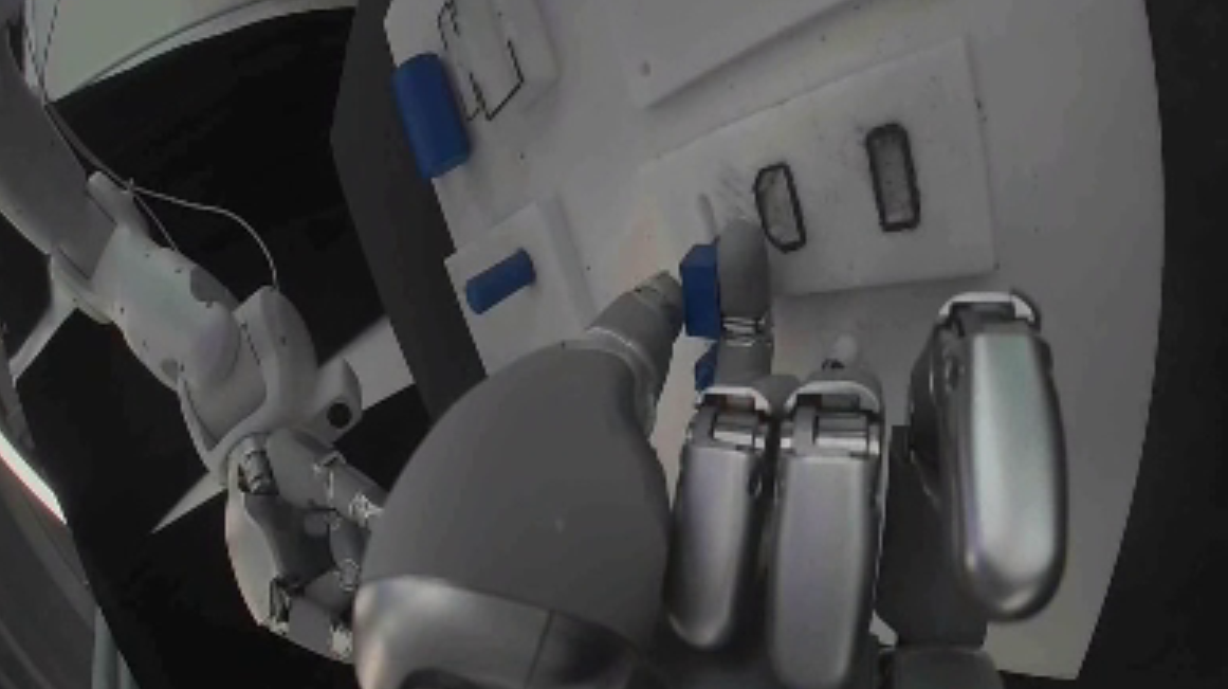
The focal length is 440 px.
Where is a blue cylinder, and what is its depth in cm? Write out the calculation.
Position in the image: (429, 115)
Opposite edges: (411, 62), (450, 169)
Size in the image = √((450 - 411)² + (169 - 62)²) = 114 px
Real size ≈ 5.8 cm
Distance = focal length · real size / size in the image = 440 · 5.8 / 114 = 22.4 cm
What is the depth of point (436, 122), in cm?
22.4
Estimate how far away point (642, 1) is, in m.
0.129
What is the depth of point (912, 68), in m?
0.088
